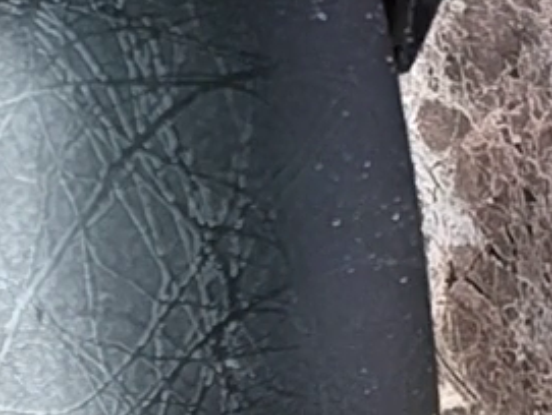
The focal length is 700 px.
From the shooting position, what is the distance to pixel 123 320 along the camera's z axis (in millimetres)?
66

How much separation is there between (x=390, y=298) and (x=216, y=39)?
3.2 centimetres

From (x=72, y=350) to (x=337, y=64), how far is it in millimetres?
40

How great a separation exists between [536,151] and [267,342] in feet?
0.539

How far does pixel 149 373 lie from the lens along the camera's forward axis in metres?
0.066

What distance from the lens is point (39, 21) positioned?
0.233ft

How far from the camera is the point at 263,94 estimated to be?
0.231 ft

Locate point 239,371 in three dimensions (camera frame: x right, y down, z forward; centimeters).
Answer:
(-0.3, 1.6, 6.6)

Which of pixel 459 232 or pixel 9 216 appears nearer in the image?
pixel 9 216

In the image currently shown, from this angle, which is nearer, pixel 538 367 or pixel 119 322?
pixel 119 322

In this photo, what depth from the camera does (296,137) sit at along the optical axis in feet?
0.231

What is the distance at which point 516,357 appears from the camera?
201 millimetres

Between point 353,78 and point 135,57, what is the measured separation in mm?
23

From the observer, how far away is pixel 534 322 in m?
0.201

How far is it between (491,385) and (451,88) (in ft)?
0.305

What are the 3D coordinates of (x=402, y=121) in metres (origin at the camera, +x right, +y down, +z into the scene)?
(0.014, -0.010, 0.078)

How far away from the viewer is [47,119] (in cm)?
6.9

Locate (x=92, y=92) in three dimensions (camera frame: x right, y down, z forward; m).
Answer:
(-0.019, -0.012, 0.069)

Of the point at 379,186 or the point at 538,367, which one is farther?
the point at 538,367

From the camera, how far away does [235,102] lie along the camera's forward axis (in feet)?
0.229

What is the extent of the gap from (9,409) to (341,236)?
38 millimetres
